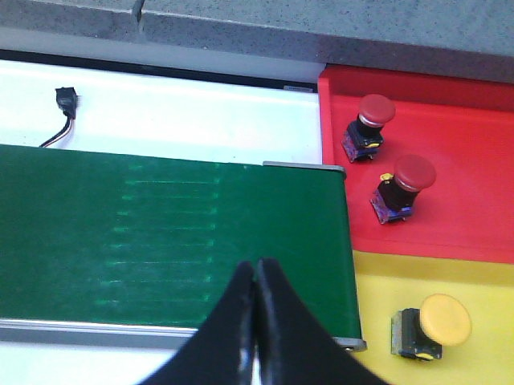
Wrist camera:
Input: Which way should you move, and how far in each direction, so you point directly at the yellow button at (445, 320) in inches?
Output: right: 5.4 inches, then down: 5.0 inches
Input: Should the TCP slide left or right to align with the red button at (377, 108)?
Output: right
Input: How far to go forward till I'm level with the yellow button at (445, 320) in inches?
Output: 5.6 inches
Input: Give the horizontal offset in the image from the fingertips to the yellow tray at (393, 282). (Unit: inches)
Output: right: 5.1 inches
